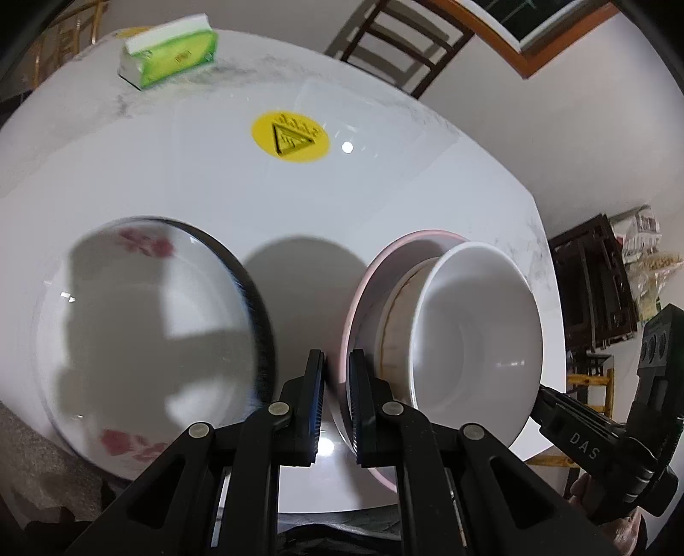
Q1. I wonder if point (267, 79) is further away from the camera than point (470, 298). Write 1 for yes and 0 for no.
A1. 1

Q2. Can you see whether point (550, 224) or the flowered plate near (141, 334) is farther from the camera?
A2. point (550, 224)

Q3. Camera-to-point (328, 95) range (centimetres)?
A3. 33.1 cm

Q4. how far the flowered plate near (141, 334) from point (321, 171)
Use centimetres.
A4. 23.9 cm

Q5. How far is point (473, 193) from me, looking through this camera (centimetres)?
A5. 41.4 cm

Q6. Is point (137, 413) located more distant from the camera compared to point (321, 171)? Write 1 for yes and 0 for no.
A6. 0

Q7. In three-dimensional space, how far apart are point (470, 298) and point (137, 413) (centimetres)?
A7. 23.9 cm

